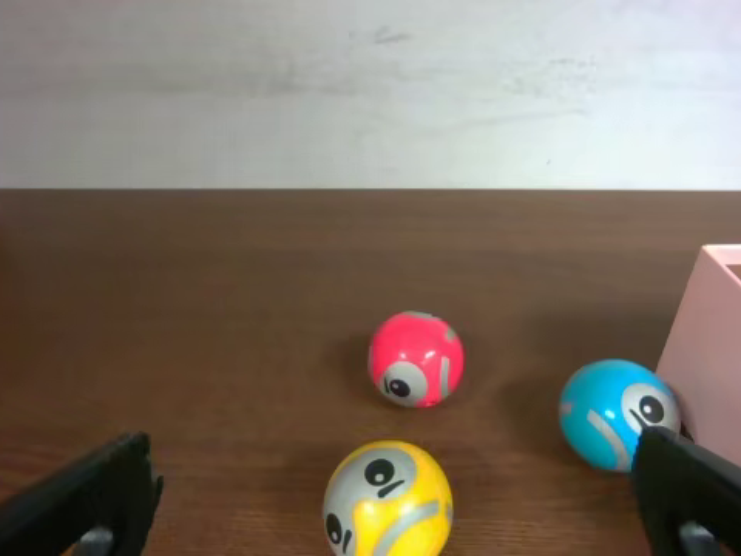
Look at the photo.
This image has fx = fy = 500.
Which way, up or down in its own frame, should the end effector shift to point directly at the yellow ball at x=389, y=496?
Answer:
Down
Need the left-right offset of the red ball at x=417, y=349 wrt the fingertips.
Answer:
1.0cm to the right
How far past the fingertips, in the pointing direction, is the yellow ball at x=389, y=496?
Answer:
7.3cm
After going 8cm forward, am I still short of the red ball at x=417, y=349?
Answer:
Yes
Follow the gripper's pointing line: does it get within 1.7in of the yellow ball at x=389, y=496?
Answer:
No
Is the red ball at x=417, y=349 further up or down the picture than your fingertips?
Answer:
Up
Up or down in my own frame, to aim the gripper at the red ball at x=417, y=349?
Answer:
Down
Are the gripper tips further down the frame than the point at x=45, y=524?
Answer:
No
